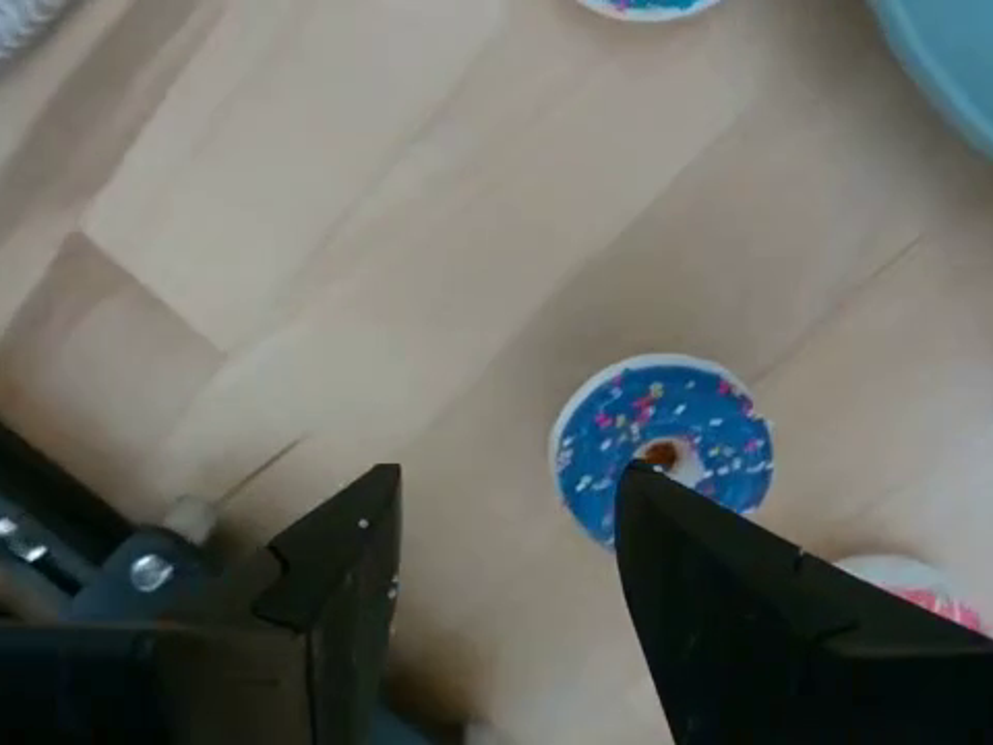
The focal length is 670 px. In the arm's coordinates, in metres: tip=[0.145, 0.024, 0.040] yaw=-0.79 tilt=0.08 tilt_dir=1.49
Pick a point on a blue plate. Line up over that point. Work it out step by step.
Blue plate: at (989, 52)
Where the gripper would land: (483, 394)
Offset right in the picture ~ 0.094 m
Offset up in the picture ~ 0.073 m
Picture right, in the arm's axes = (cos(yaw), sin(yaw)) = (cos(-0.79), sin(-0.79)) = (0.704, -0.710)
Picture up, in the arm's axes = (-sin(yaw), cos(yaw)) = (0.710, 0.704)
Move = offset right * picture right + offset up * picture up = 0.094 * (0.704, -0.710) + 0.073 * (0.710, 0.704) = (0.118, -0.015) m
Target = tip + move = (0.145, 0.024) + (0.118, -0.015) = (0.263, 0.009) m
Length of the move = sqrt(0.118**2 + (-0.015)**2) = 0.119 m
Lined up before the move (within 0.02 m)? 0.119 >= 0.02, so no
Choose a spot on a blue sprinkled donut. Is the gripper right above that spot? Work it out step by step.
Blue sprinkled donut: at (663, 412)
Where the gripper would land: (483, 394)
Offset right in the picture ~ 0.039 m
Offset up in the picture ~ 0.001 m
Picture right, in the arm's axes = (cos(yaw), sin(yaw)) = (cos(-0.79), sin(-0.79)) = (0.704, -0.710)
Picture up, in the arm's axes = (-sin(yaw), cos(yaw)) = (0.710, 0.704)
Move = offset right * picture right + offset up * picture up = 0.039 * (0.704, -0.710) + 0.001 * (0.710, 0.704) = (0.028, -0.027) m
Target = tip + move = (0.145, 0.024) + (0.028, -0.027) = (0.173, -0.003) m
Length of the move = sqrt(0.028**2 + (-0.027)**2) = 0.039 m
Lined up (within 0.02 m)? 0.039 >= 0.02, so no
